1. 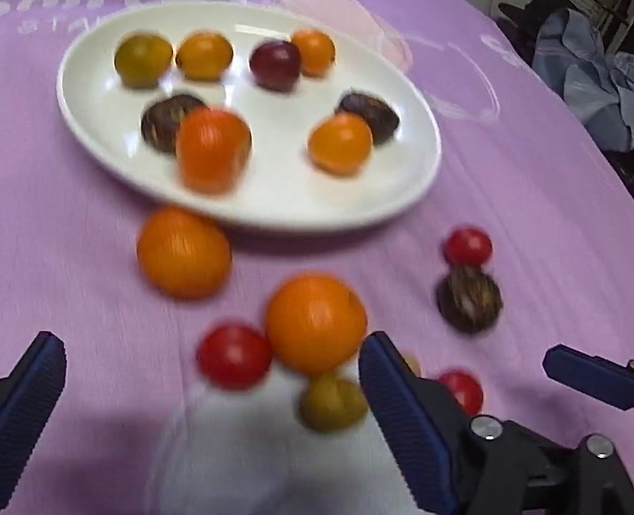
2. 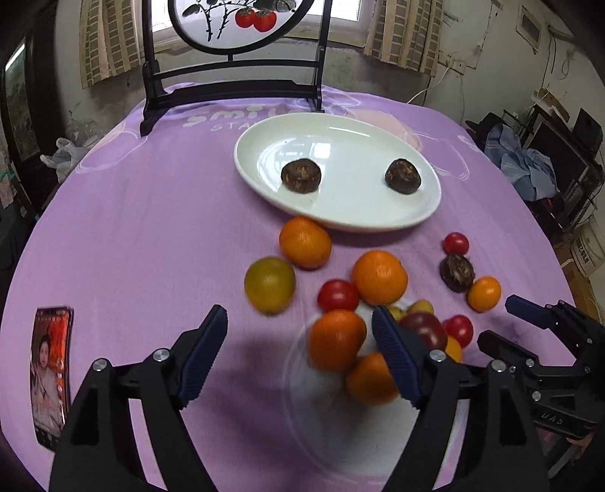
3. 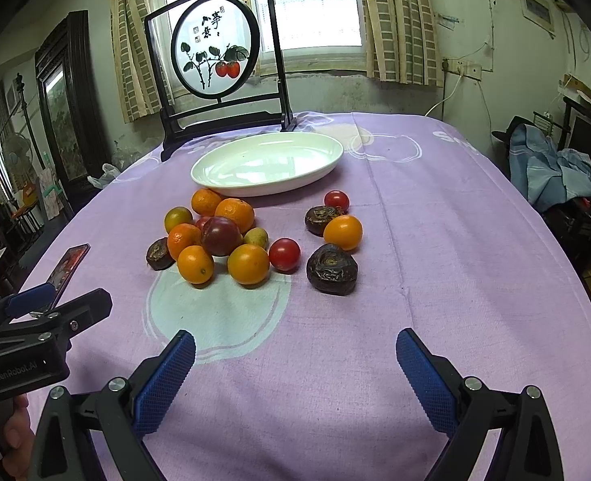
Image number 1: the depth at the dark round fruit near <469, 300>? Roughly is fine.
23 cm
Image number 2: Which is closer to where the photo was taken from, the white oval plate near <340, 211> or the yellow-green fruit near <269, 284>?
The yellow-green fruit
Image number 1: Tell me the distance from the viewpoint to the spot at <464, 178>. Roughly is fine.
33 cm
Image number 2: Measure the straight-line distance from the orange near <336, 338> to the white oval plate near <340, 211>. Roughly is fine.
14 cm
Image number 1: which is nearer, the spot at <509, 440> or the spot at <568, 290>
The spot at <509, 440>
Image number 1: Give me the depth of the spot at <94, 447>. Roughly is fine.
15 cm
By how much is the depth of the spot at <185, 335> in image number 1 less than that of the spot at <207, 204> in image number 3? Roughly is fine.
12 cm
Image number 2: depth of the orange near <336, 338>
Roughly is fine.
13 cm
